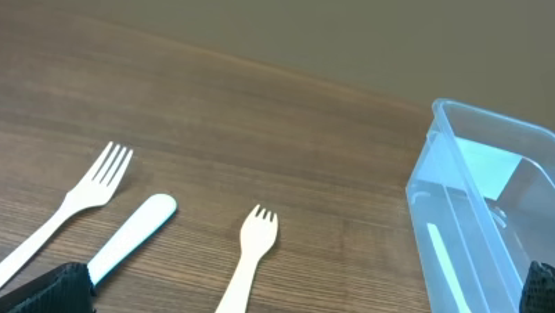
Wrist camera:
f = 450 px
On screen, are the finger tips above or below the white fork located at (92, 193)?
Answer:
below
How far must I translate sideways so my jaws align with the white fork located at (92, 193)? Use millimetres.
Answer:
left 159
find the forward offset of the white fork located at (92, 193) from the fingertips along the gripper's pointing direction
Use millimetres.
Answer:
203
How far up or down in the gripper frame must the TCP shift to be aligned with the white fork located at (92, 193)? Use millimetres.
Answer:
down 117
